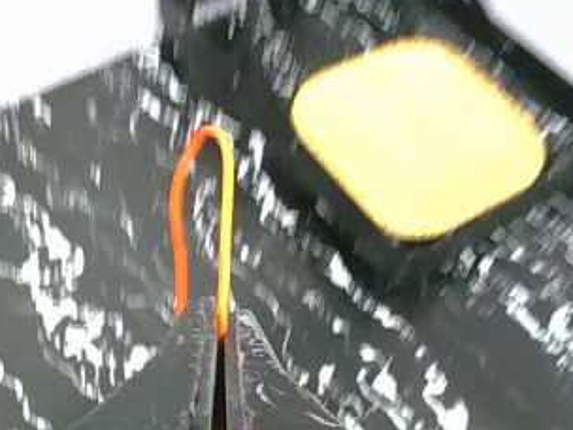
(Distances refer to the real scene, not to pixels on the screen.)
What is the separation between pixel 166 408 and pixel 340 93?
25.20 inches

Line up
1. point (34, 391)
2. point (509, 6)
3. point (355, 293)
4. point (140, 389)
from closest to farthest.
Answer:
point (140, 389)
point (34, 391)
point (355, 293)
point (509, 6)

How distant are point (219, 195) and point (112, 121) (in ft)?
0.46

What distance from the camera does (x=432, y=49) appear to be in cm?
75.2

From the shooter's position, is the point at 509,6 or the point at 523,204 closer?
the point at 523,204

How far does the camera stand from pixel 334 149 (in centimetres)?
67.4

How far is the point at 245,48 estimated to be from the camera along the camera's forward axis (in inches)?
31.82

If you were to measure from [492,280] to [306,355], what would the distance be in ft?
0.62

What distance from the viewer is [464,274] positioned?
675 mm

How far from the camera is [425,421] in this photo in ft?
1.93

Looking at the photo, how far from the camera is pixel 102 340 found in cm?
59.4

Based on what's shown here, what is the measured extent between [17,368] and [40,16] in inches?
13.14

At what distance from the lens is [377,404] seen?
1.940ft

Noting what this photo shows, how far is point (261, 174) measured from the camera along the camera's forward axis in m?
0.71

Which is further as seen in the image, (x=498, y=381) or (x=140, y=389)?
(x=498, y=381)

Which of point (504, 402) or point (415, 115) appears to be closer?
point (504, 402)

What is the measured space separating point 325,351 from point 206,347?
1.671 ft

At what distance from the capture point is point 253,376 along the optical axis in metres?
0.10

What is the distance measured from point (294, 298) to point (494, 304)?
0.18m

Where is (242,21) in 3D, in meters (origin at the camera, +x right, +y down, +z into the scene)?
(-0.052, -0.221, 0.844)

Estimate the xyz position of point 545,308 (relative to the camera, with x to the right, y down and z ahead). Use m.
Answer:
(0.228, 0.083, 0.663)

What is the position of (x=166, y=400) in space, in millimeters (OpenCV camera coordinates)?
(-15, 23, 91)

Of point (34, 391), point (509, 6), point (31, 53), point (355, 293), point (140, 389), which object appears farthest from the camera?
point (509, 6)
